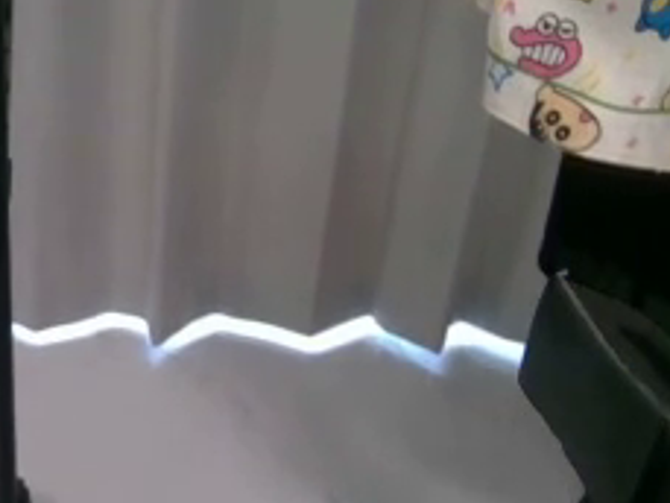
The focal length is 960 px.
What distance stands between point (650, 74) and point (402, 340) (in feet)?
2.917

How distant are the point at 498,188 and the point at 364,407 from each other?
15.73 inches

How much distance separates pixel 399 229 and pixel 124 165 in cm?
44.1

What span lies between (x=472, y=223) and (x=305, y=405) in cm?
40.4

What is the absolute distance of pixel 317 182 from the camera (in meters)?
1.469

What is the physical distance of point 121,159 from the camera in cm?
138.3

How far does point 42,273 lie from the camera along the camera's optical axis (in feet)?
4.631

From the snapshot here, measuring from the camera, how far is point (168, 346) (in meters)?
1.451

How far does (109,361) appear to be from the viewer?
1.382m

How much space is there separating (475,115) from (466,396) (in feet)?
1.339

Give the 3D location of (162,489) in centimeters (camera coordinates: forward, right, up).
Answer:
(116.2, -21.2, -29.9)

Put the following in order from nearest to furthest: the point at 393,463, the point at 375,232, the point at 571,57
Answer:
the point at 571,57, the point at 393,463, the point at 375,232

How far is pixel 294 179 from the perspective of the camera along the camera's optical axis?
146.0 centimetres

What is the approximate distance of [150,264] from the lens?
145.3cm

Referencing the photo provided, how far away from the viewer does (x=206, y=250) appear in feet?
4.874

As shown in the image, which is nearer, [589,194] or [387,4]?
[589,194]

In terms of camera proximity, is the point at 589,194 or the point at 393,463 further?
the point at 393,463

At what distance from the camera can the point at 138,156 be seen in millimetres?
1386

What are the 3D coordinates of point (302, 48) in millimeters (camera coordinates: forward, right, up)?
(1376, -51, 281)

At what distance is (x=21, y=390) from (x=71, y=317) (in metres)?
0.195

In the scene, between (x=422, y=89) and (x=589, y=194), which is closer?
(x=589, y=194)

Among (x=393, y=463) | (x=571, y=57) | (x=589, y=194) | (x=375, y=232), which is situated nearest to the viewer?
(x=571, y=57)

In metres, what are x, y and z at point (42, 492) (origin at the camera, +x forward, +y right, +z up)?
(1.111, -0.355, -0.298)
